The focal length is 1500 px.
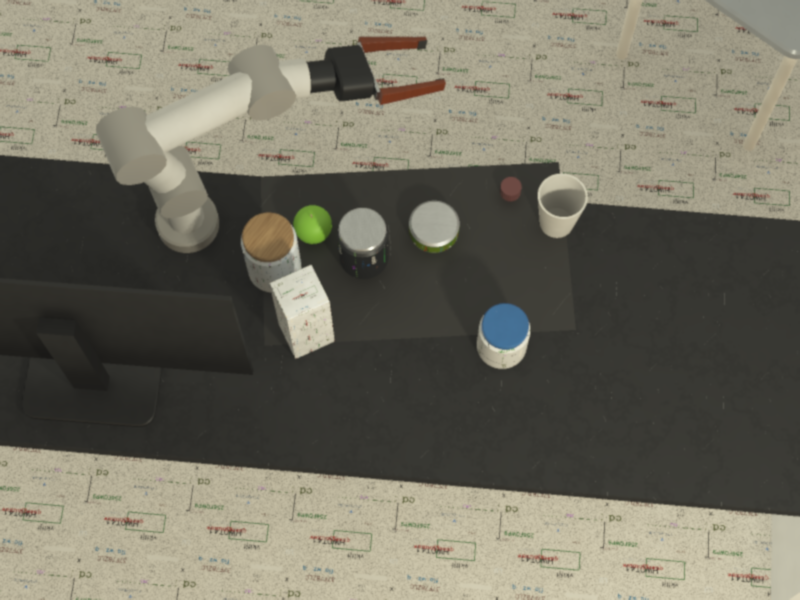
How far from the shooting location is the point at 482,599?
10.413ft

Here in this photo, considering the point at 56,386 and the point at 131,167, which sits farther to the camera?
the point at 56,386

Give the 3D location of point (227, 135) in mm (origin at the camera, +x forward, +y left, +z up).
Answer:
(3565, 411, 392)

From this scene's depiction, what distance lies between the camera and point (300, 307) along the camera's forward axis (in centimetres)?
230.5

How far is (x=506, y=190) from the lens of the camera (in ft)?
8.385

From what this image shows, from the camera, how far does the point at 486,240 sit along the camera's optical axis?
2549mm

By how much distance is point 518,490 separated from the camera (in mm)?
2413

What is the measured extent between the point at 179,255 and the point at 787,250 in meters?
1.033

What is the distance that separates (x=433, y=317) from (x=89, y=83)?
1484 millimetres

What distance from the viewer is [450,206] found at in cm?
253.6

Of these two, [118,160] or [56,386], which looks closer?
[118,160]

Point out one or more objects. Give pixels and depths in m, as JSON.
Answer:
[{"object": "cap", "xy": [510, 189], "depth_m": 2.556}, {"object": "jar", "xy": [503, 336], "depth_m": 2.377}]

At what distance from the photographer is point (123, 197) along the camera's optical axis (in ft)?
8.460

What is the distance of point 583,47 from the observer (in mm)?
3648

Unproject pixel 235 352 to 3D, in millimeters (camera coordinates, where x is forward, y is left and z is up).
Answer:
(2285, 251, -80)

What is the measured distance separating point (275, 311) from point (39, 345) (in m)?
0.396

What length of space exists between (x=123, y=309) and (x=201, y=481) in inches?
46.70

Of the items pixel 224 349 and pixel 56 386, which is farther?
pixel 56 386
